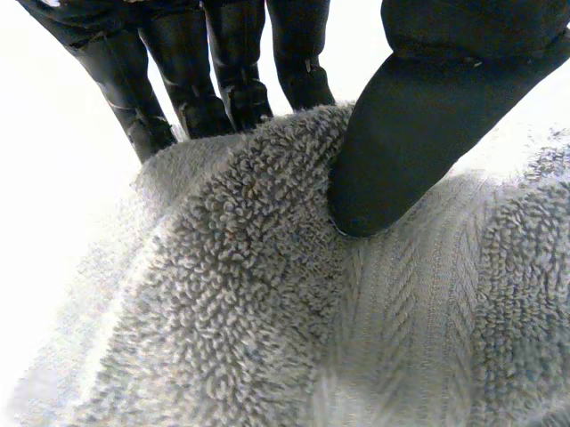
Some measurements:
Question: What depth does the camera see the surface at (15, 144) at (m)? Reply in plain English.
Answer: The surface at (15, 144) is at a depth of 0.59m.

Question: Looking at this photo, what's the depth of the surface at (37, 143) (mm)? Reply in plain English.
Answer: The estimated depth of the surface at (37, 143) from the camera is 603mm.

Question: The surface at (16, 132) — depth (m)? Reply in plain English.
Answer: The surface at (16, 132) sits 0.59m from the camera.

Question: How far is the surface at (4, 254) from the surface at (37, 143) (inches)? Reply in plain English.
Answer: The 3D distance between the surface at (4, 254) and the surface at (37, 143) comes to 9in.

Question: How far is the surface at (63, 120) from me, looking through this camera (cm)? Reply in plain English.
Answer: The surface at (63, 120) is at a depth of 62cm.

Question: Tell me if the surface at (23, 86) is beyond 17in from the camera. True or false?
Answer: True

